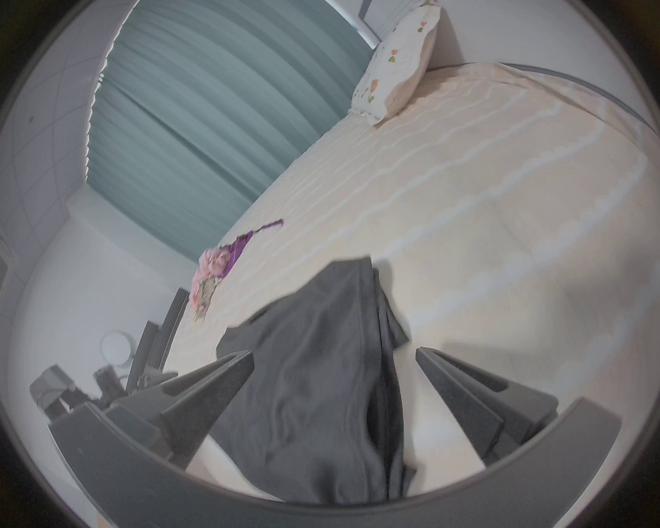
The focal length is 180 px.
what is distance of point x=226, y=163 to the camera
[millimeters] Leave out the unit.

1350

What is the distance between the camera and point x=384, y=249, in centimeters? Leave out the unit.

18.4

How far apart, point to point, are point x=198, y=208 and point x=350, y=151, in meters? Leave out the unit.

2.025

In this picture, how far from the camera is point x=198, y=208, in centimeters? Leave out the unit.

169.4

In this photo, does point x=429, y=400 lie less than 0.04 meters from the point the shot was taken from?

Nope.

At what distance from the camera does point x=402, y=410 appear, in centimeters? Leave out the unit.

9.1

